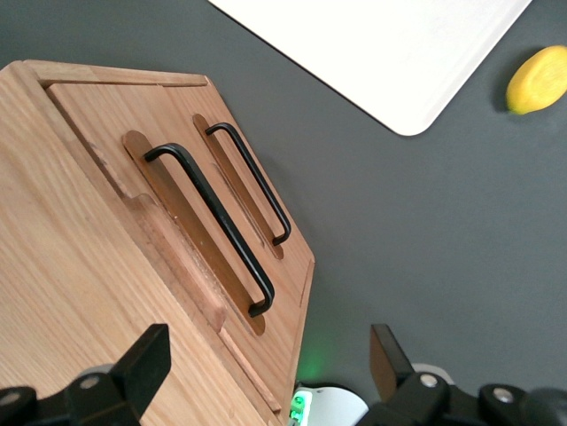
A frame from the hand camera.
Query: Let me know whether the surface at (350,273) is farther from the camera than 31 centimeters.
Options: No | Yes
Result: Yes
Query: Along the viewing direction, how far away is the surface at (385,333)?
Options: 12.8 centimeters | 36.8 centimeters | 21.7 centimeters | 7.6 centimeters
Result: 12.8 centimeters
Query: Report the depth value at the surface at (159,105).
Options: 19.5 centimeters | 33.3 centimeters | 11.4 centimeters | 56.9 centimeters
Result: 33.3 centimeters
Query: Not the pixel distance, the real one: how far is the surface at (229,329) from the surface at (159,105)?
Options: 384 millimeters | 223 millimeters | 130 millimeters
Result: 223 millimeters
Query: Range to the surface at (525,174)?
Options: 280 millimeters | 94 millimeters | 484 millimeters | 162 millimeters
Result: 484 millimeters
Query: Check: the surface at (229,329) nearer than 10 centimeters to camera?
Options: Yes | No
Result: No
